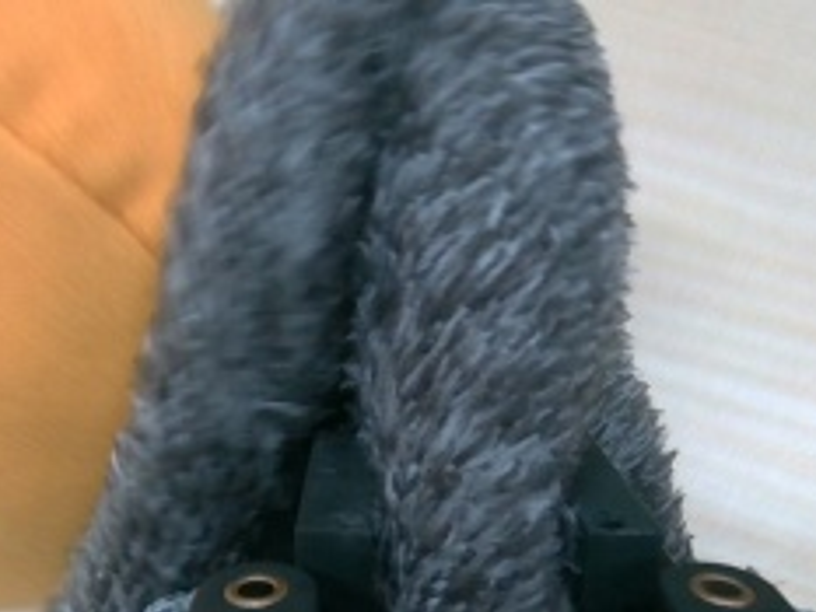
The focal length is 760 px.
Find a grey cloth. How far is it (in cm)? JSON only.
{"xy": [397, 274], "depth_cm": 8.0}
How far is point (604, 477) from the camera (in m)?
0.08
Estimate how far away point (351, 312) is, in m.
0.09
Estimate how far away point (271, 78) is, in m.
0.08
